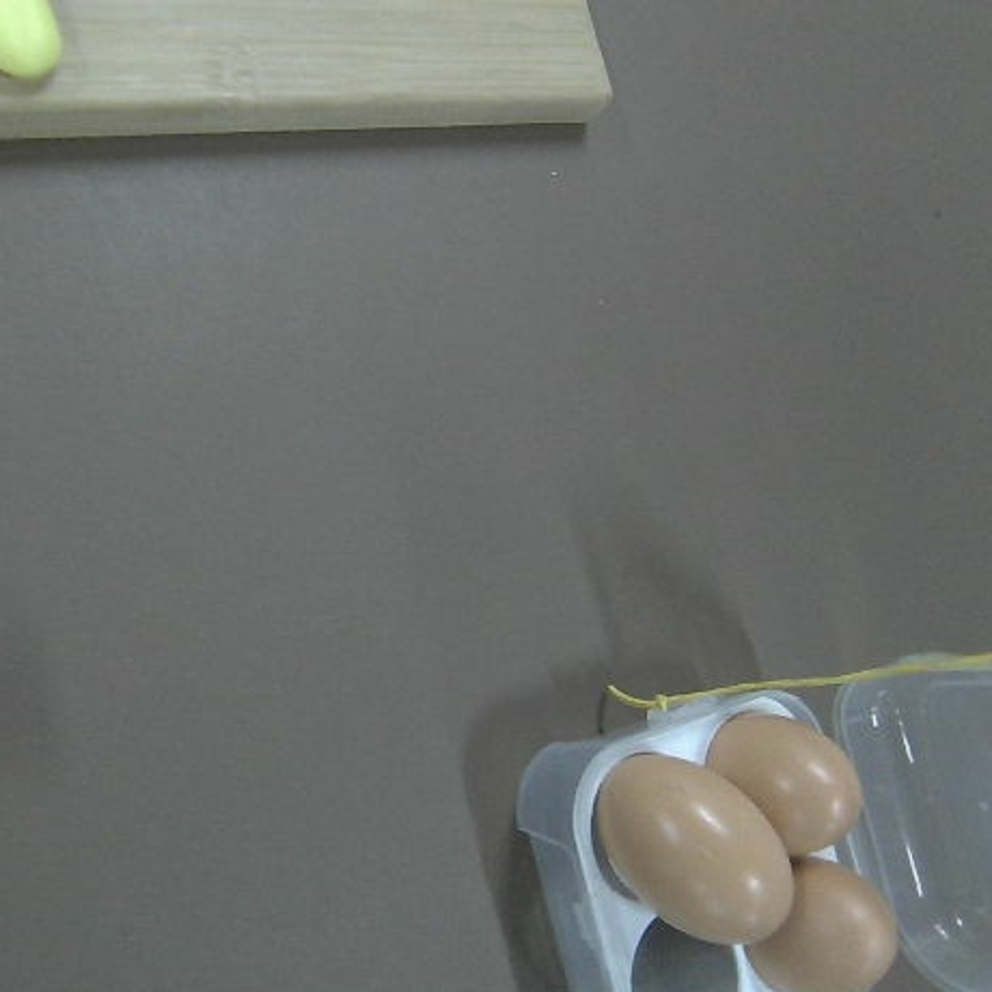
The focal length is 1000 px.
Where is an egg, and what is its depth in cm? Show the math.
Position in the image: (689, 842)
Opposite edges: (644, 902), (743, 797)
Span in the image = √((743 - 644)² + (902 - 797)²) = 144 px
Physical span ≈ 4.0 cm
Depth = focal length · physical span / span in the image = 1000 · 4.0 / 144 = 27.8 cm
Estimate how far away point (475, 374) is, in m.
0.34
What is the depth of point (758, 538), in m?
0.38
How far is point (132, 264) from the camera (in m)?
0.30
